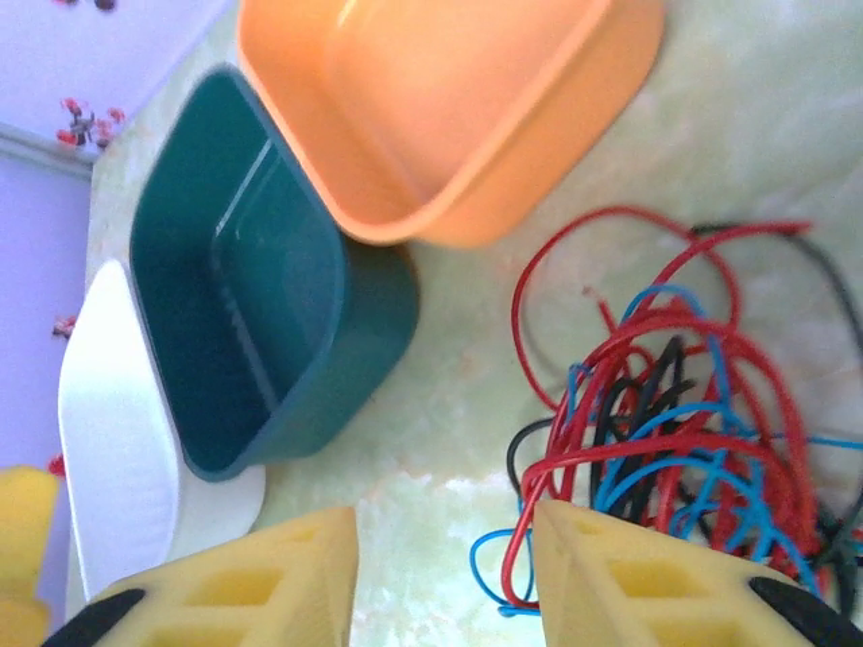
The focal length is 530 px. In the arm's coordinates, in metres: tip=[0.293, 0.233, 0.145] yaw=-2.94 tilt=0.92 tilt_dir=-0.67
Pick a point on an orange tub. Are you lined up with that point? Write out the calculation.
Orange tub: at (429, 115)
Spot straight below the gripper: (677, 481)
Offset right in the image ~ -0.104 m
Offset up in the image ~ 0.192 m
Image right, in the arm's axes = (cos(yaw), sin(yaw)) = (cos(-2.94), sin(-2.94)) = (-0.980, -0.200)
Image up, in the arm's axes = (-sin(yaw), cos(yaw)) = (0.200, -0.980)
Move = offset right * image right + offset up * image up = -0.104 * (-0.980, -0.200) + 0.192 * (0.200, -0.980) = (0.140, -0.167) m
New position = tip + move = (0.293, 0.233) + (0.140, -0.167) = (0.433, 0.066) m
Distance to move = sqrt(0.140**2 + (-0.167)**2) = 0.218 m
Lined up (within 0.02 m)? 0.218 >= 0.02, so no
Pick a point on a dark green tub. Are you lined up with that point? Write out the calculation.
Dark green tub: at (279, 320)
Spot straight below the gripper: (677, 481)
Offset right in the image ~ -0.241 m
Offset up in the image ~ 0.099 m
Image right, in the arm's axes = (cos(yaw), sin(yaw)) = (cos(-2.94), sin(-2.94)) = (-0.980, -0.200)
Image up, in the arm's axes = (-sin(yaw), cos(yaw)) = (0.200, -0.980)
Move = offset right * image right + offset up * image up = -0.241 * (-0.980, -0.200) + 0.099 * (0.200, -0.980) = (0.256, -0.049) m
New position = tip + move = (0.293, 0.233) + (0.256, -0.049) = (0.549, 0.184) m
Distance to move = sqrt(0.256**2 + (-0.049)**2) = 0.261 m
Lined up (within 0.02 m)? 0.261 >= 0.02, so no
